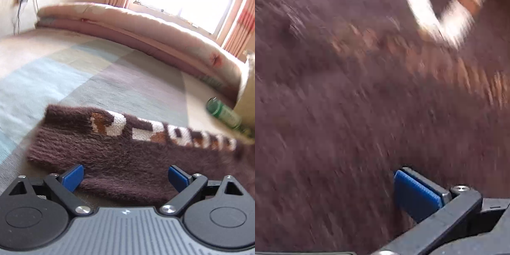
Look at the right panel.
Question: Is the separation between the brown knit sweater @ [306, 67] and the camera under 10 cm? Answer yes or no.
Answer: no

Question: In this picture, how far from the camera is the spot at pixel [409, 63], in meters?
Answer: 0.22 m

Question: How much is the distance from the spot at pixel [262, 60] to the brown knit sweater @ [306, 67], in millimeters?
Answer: 29 mm

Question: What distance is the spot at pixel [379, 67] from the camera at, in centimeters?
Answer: 21 cm

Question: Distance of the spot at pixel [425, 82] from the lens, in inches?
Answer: 8 in

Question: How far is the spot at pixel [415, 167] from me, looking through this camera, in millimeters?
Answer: 171 mm

